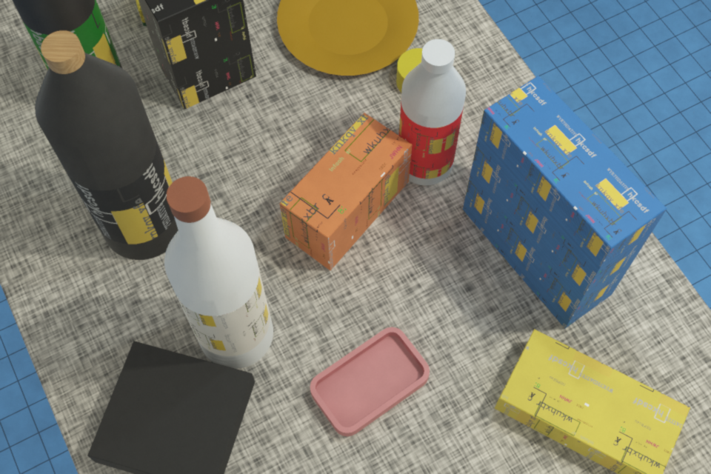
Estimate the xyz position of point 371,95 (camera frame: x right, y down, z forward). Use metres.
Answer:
(0.018, -0.163, 1.086)

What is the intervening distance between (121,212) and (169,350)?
0.502 feet

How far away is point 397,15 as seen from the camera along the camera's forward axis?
112.2cm

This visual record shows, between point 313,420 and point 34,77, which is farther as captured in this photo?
point 34,77

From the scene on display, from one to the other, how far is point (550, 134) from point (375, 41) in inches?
13.70

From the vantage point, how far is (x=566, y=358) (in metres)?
0.910

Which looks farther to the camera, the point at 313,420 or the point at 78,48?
the point at 313,420

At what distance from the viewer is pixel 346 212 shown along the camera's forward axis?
930 millimetres

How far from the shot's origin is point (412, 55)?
3.511ft

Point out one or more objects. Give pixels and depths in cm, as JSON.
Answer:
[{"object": "box", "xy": [346, 190], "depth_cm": 94.1}, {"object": "bottle", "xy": [216, 279], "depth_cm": 76.5}]

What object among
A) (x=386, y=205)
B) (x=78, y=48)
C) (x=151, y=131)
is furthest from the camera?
(x=386, y=205)

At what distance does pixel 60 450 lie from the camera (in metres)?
1.616

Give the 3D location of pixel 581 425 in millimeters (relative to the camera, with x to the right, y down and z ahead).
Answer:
(210, 176, 882)

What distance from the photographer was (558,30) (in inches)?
78.35

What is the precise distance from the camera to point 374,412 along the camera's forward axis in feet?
2.994

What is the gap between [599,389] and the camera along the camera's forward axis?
0.896 m

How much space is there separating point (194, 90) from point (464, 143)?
1.009 feet

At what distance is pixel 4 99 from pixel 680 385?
80.0 cm
